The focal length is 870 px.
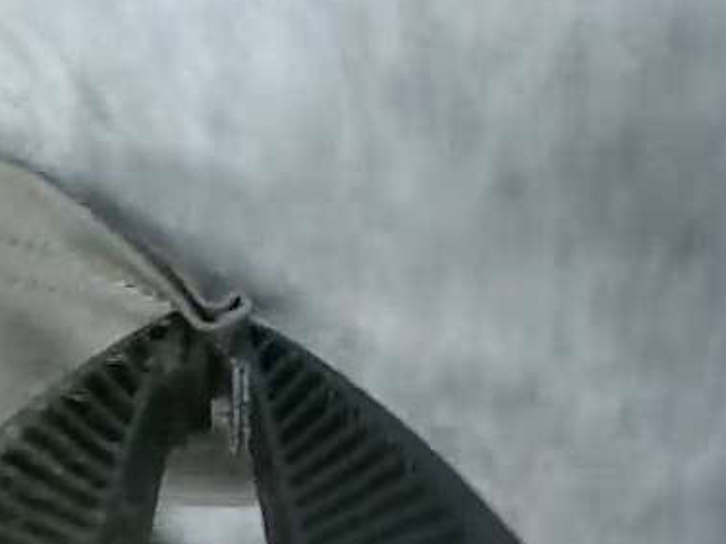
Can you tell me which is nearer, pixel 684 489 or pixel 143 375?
pixel 143 375

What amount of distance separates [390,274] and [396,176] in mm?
18

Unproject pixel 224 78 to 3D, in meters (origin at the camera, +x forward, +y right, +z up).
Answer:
(0.133, -0.021, 0.030)

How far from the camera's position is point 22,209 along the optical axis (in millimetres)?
136

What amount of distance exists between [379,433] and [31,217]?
0.068 metres

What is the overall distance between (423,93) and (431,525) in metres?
0.067

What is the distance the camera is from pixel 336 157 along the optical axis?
139 mm

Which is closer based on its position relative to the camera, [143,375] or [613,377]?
[143,375]

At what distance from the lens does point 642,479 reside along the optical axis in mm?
170

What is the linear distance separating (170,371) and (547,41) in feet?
0.240

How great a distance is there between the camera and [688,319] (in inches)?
6.12

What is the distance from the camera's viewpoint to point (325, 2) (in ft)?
0.421

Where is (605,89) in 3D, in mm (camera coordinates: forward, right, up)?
(137, 36, 28)

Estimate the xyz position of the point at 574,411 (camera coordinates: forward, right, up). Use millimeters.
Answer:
(163, 37, -25)

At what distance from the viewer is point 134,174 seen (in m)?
0.139

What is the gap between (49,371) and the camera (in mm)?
146

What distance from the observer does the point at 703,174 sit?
14.4 cm

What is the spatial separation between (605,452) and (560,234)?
4.5cm

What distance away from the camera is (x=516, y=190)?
14.3 cm

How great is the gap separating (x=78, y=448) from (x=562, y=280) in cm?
8.5

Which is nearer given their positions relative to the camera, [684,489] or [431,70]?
[431,70]
